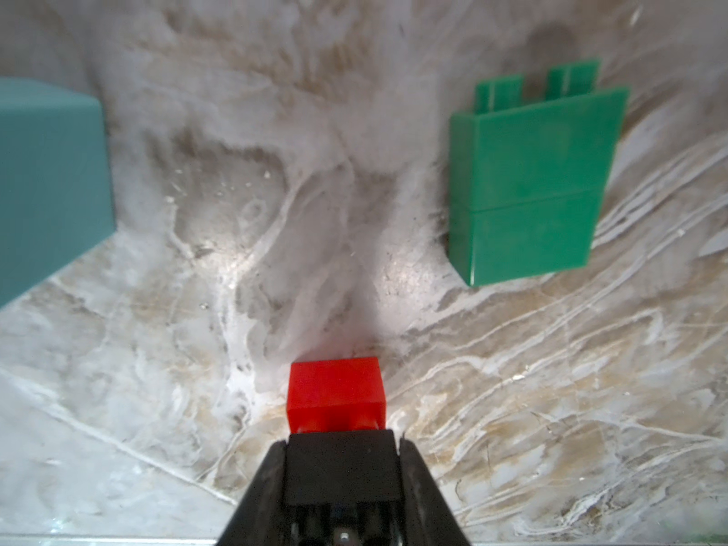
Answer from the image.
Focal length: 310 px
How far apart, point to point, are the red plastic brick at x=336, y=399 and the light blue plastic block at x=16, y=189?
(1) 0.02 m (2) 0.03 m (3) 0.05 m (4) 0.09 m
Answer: (4)
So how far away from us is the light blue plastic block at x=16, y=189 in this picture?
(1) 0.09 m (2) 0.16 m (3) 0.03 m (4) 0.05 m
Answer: (4)
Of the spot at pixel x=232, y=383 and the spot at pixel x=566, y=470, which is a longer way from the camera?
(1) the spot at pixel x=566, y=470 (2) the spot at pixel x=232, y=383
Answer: (1)
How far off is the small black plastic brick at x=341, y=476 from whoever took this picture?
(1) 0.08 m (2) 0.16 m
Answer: (1)
